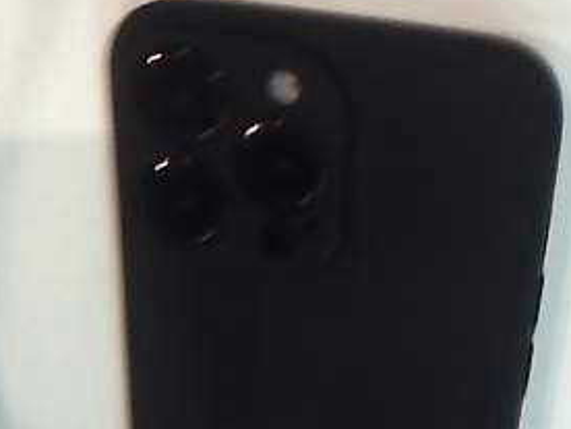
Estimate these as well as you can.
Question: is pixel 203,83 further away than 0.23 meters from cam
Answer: no

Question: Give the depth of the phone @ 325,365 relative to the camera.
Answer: ~0.180 meters

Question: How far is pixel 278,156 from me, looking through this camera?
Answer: ~0.170 meters

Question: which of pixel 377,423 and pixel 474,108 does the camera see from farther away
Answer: pixel 377,423

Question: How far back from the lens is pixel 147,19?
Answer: ~0.172 meters

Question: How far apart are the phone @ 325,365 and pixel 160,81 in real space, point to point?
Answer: ~0.060 meters

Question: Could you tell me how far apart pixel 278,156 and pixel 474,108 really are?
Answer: ~0.036 meters

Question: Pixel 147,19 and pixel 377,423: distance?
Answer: ~0.085 meters

